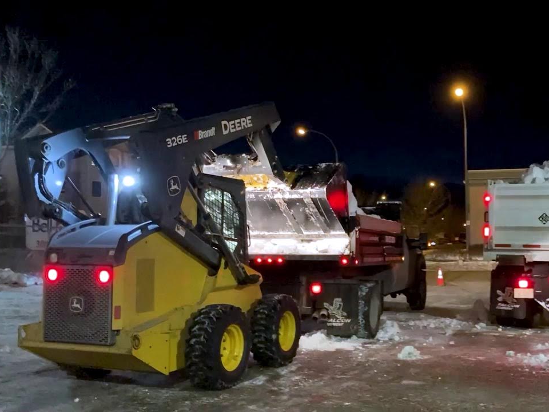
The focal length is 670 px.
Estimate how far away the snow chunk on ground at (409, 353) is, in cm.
928.1
